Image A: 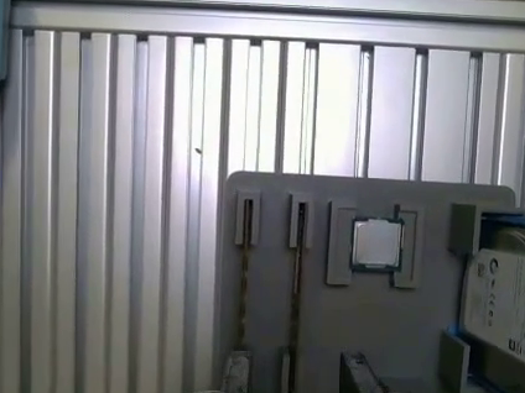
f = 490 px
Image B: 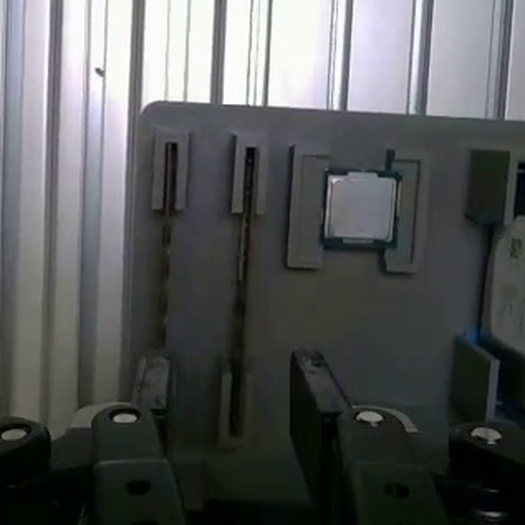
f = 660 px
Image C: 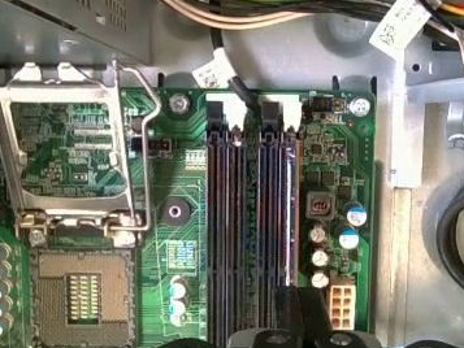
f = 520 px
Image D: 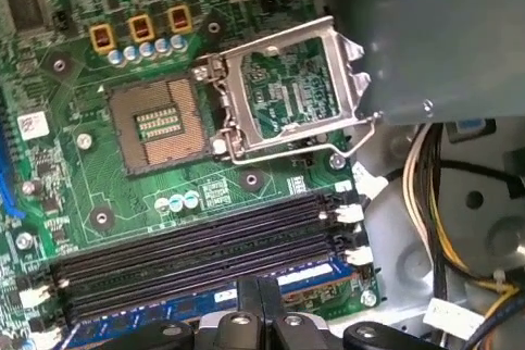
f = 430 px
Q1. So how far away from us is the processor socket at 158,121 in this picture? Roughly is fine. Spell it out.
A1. Twenty centimetres.

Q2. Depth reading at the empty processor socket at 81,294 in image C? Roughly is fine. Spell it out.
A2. Twenty-one centimetres.

